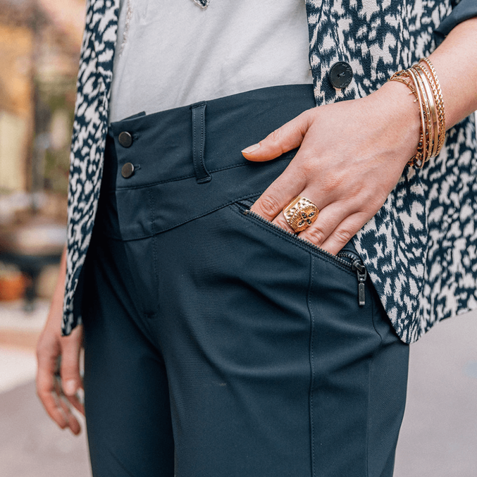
How long is the belt loop from one end to the other?
5.4 cm
Does a 4.8 cm opening suffice to grasp the gold statement ring across its width? Reply YES or NO.
YES
wondering how long the stacked gold bracelet located at <427, 108> is
6.4 cm
how wide the belt loop is?
0.9 cm
Estimate the camera's range to the belt loop.
50.5 cm
Report the depth value at the stacked gold bracelet located at <427, 108>.
48.4 cm
Checking: how far is the gold statement ring from my camera right now?
48.5 cm
